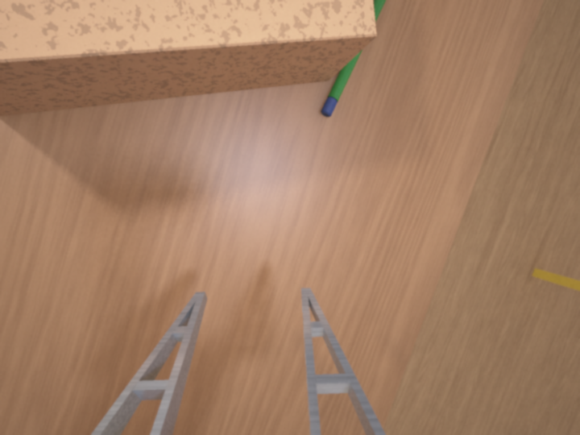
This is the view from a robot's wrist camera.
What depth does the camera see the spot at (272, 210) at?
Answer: Looks like 20.4 centimeters.
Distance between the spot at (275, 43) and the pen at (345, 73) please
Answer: That's roughly 8.7 centimeters.
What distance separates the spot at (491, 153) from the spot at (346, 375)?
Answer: I get 151.6 centimeters.
